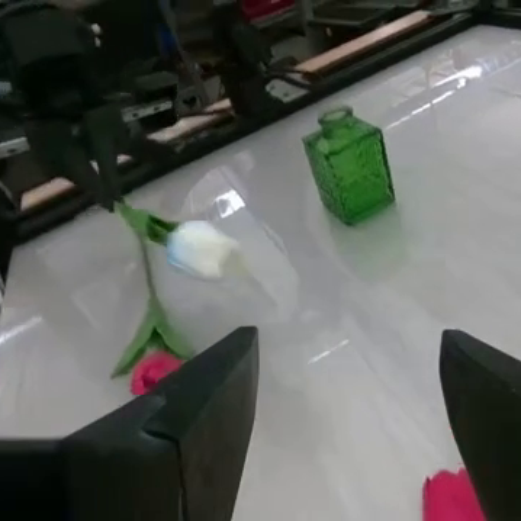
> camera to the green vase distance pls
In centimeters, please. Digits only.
37.5
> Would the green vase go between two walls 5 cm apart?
no
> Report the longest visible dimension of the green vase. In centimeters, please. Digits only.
9.5
